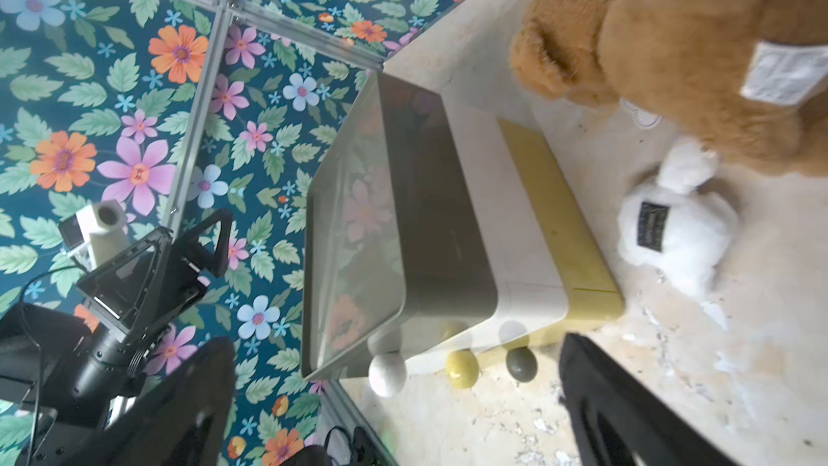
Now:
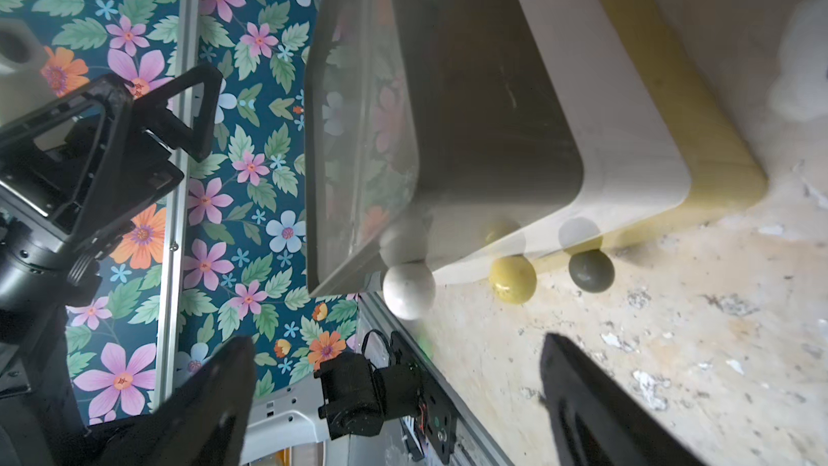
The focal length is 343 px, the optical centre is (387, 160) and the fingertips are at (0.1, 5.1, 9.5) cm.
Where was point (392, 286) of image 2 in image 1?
[377, 370]
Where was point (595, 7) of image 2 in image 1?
[515, 180]
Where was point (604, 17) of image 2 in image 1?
[521, 186]
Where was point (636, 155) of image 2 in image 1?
[532, 285]
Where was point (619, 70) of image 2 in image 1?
[526, 225]
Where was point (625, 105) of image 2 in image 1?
[528, 250]
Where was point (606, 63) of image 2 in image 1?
[518, 221]
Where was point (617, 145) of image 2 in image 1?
[521, 278]
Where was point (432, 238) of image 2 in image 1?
[405, 334]
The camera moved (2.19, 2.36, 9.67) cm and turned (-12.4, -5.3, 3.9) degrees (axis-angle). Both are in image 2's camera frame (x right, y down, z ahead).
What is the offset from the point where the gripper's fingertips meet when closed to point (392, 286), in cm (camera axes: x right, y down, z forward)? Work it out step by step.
In image 1: (377, 370)
Lens distortion: small, but non-square pixels can throw off triangulation
Depth by eye ≈ 18.0 cm
Right of the camera ≈ 0.3 cm
Down from the camera ≈ 6.2 cm
Offset = (right, down, depth) − fingertips = (0.3, 6.2, 18.0) − (0.1, 5.1, 9.5) = (0.2, 1.1, 8.5) cm
Is that point where the fingertips would close? no
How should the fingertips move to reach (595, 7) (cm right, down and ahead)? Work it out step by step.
In image 1: (515, 180)
Lens distortion: small, but non-square pixels can throw off triangulation
Depth by eye ≈ 20.1 cm
Right of the camera ≈ 12.1 cm
Down from the camera ≈ -8.3 cm
Offset = (right, down, depth) − fingertips = (12.1, -8.3, 20.1) − (0.1, 5.1, 9.5) = (12.0, -13.4, 10.6) cm
Is that point where the fingertips would close? no
